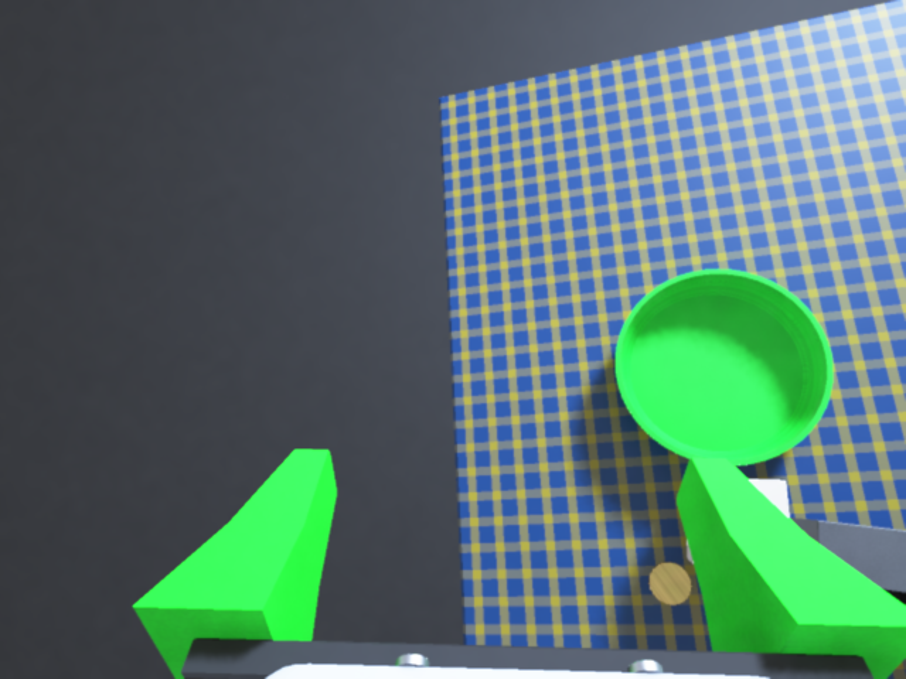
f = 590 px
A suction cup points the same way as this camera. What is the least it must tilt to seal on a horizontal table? 21 deg
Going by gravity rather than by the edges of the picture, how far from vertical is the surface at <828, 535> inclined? 90 deg
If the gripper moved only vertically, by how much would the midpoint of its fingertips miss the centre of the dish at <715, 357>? 9.9 cm
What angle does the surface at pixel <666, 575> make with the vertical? 90 deg
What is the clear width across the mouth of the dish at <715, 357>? 9.4 cm
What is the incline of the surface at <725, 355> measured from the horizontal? 0 deg
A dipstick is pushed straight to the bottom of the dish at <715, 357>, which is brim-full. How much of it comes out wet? 1.8 cm
